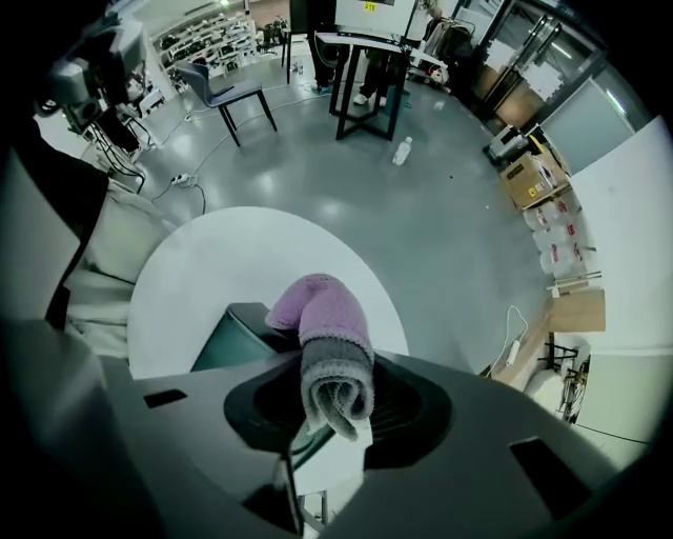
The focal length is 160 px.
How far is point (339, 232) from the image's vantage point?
93.3 centimetres

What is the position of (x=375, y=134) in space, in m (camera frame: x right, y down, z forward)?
(0.325, -1.187, 1.109)

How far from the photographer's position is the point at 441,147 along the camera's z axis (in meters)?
1.191

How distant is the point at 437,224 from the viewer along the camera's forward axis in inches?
39.33

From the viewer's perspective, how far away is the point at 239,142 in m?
0.990

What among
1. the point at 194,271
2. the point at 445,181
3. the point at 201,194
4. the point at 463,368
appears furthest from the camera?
the point at 445,181

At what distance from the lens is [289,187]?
3.171 ft

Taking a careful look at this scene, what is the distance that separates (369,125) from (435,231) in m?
1.065

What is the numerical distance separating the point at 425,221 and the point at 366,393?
1.168 metres

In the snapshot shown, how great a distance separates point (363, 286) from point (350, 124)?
62.06 inches

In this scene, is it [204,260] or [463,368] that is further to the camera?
[463,368]

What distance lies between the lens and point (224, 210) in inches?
8.11

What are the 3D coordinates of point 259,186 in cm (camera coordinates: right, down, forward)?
(-54.5, -58.3, 95.7)

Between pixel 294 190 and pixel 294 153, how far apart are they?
1.211 ft

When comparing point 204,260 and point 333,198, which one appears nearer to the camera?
point 204,260

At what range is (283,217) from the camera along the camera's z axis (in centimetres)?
21.1

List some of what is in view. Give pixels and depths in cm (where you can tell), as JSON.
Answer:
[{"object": "bottle", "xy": [400, 152], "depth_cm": 96.0}, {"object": "chair", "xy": [227, 91]}]

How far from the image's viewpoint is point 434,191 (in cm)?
105.9
